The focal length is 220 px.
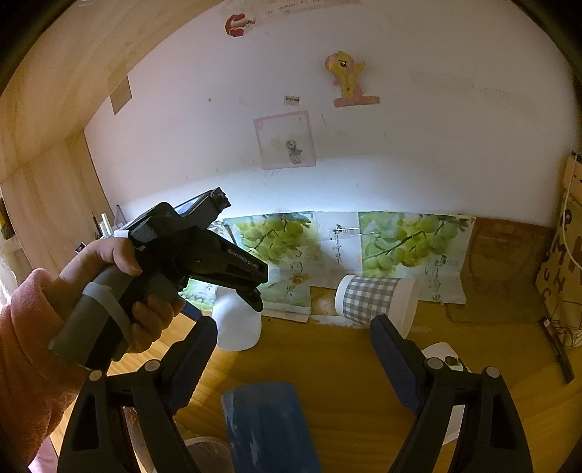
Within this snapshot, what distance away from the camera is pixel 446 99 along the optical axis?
0.490 ft

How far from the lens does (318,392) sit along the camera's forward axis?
0.200 metres

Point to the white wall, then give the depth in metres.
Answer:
(437, 146), 0.187 metres

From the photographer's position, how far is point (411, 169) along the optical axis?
0.705 ft

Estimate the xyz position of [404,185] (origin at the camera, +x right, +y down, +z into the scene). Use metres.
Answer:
(0.128, -0.083, 0.229)

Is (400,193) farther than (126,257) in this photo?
Yes

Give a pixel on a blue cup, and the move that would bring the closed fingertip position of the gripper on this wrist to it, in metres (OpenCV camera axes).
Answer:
(266, 426), offset (-0.023, 0.092, 0.004)

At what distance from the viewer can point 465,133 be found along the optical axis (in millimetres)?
163

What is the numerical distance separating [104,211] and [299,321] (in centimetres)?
59.7

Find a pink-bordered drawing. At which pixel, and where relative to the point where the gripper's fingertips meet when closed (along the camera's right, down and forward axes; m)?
(286, 140), offset (-0.011, -0.177, 0.116)

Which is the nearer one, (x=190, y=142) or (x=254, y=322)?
(x=254, y=322)

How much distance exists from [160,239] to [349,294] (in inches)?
7.49

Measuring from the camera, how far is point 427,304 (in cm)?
24.9

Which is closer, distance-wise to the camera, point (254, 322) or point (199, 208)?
point (199, 208)

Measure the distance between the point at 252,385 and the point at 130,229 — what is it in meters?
0.157

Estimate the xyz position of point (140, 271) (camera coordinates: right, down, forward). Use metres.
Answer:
(-0.106, 0.010, 0.129)

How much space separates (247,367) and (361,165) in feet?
0.887

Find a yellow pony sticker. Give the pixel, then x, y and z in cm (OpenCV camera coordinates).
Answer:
(347, 78), at (5.7, -18.8, 17.6)

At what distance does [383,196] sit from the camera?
24.7 centimetres

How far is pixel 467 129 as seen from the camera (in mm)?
158

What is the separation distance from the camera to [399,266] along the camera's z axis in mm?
298
